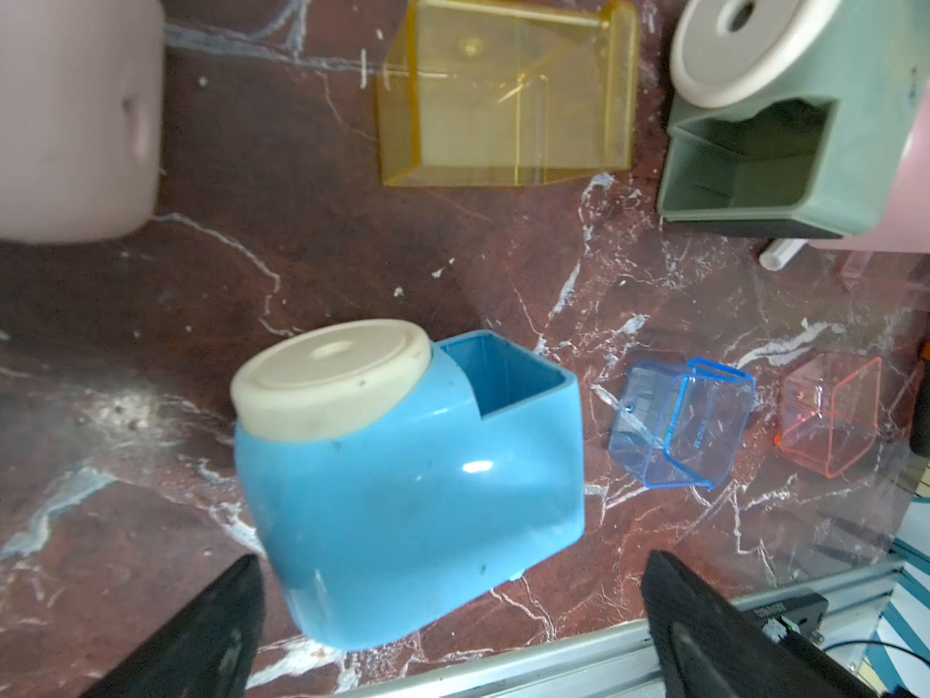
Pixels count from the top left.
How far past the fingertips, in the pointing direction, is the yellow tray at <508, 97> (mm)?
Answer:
39 mm
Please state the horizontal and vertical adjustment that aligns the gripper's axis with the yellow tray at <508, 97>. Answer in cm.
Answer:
1.2 cm right, then 9.5 cm up
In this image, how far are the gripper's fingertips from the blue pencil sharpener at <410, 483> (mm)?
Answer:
26 mm
